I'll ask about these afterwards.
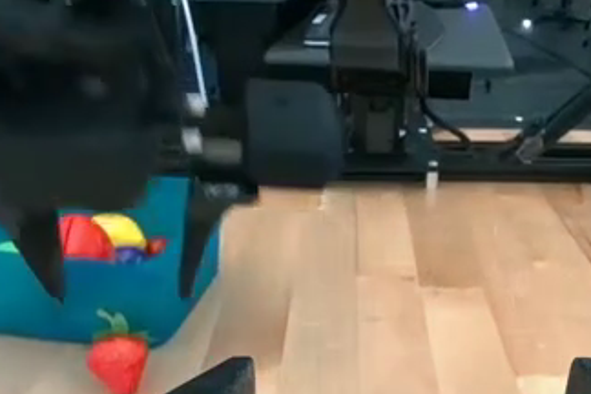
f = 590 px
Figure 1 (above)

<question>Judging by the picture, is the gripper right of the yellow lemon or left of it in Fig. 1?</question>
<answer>Right.</answer>
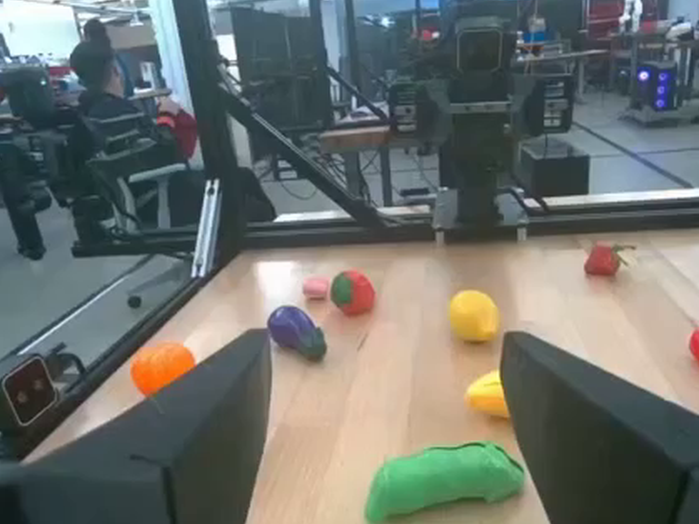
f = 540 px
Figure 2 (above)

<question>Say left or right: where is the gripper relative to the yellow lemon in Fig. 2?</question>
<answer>Left.</answer>
